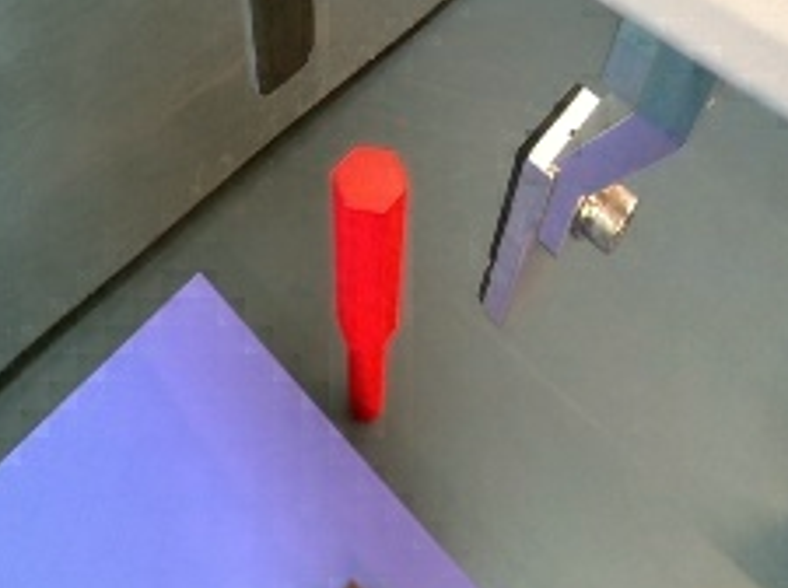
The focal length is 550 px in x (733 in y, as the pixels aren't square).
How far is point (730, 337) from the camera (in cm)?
25.2
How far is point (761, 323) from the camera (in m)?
0.26
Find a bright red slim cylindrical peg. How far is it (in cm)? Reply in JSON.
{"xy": [372, 187], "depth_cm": 16.0}
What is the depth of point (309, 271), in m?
0.28
